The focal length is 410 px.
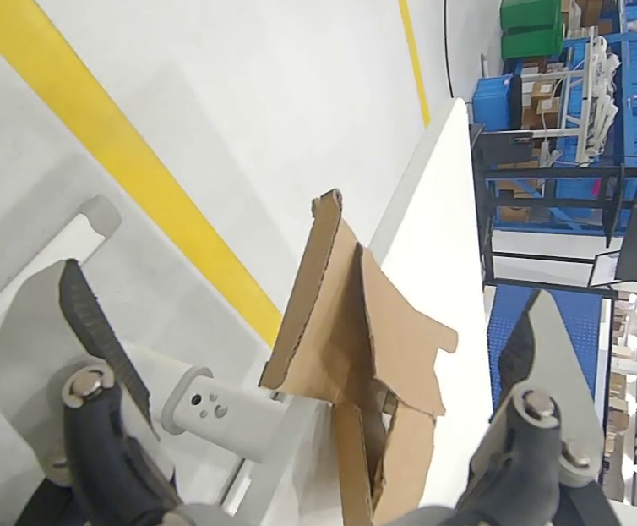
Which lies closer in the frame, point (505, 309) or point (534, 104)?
point (534, 104)

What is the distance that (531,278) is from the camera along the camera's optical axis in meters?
3.900

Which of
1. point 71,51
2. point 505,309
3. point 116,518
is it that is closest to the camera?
point 116,518

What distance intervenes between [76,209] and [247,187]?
43.3cm

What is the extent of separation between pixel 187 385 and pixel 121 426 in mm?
318

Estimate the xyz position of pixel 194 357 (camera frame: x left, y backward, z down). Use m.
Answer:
(0.280, -0.910, 0.213)

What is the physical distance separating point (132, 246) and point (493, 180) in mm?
2935

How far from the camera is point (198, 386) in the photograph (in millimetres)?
371

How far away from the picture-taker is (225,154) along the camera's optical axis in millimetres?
950

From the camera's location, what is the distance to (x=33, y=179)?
61.1 centimetres

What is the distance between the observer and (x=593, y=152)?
8.171 feet

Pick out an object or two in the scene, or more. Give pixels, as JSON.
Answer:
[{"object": "carton", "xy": [362, 363]}]

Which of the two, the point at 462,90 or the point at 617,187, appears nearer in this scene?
the point at 617,187

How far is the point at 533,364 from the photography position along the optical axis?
94 mm

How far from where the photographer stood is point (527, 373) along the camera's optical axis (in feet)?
0.305

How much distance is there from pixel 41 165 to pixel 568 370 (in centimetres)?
73.9

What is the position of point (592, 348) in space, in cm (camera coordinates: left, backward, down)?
(-235.5, -336.8, 73.4)

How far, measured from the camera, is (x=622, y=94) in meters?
2.950
